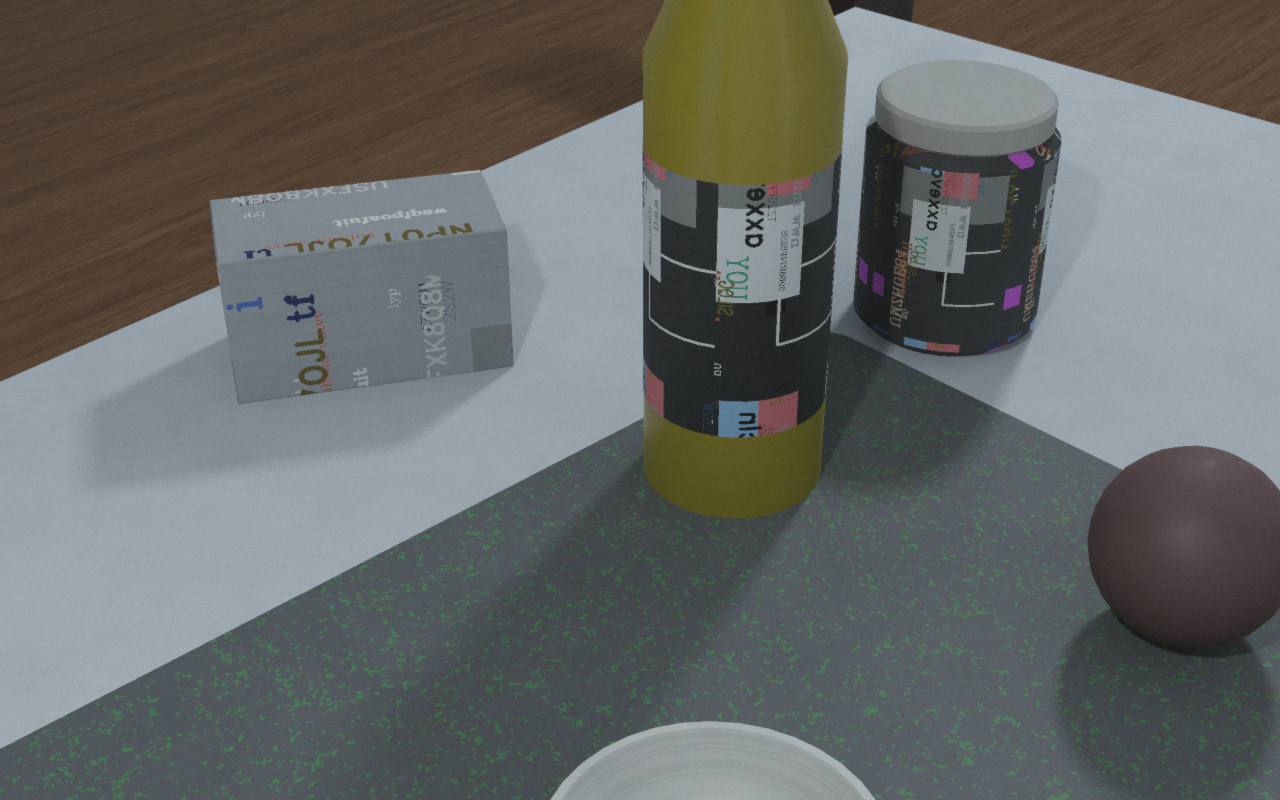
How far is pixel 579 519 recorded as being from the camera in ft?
2.278

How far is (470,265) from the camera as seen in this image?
76.2 cm

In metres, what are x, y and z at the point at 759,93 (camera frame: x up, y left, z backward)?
(0.108, -0.042, -0.595)

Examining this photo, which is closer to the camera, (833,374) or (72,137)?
(833,374)

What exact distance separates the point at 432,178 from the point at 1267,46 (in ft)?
8.118

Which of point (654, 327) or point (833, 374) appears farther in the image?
point (833, 374)

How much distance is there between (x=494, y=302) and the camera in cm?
77.5

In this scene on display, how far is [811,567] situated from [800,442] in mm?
53

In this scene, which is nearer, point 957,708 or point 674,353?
point 957,708

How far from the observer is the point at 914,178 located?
29.79 inches

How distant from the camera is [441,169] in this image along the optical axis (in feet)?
8.217

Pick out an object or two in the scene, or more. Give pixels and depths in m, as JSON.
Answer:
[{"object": "ball", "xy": [1189, 546], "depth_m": 0.583}, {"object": "jar", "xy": [956, 206], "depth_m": 0.755}]

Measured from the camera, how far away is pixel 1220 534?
58.2 centimetres

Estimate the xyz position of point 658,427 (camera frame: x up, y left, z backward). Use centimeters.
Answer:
(-1.1, -0.8, -69.1)

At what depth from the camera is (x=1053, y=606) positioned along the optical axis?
2.122ft

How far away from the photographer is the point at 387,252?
74.8cm

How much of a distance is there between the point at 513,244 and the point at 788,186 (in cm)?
30.9

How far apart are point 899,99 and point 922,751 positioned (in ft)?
1.036
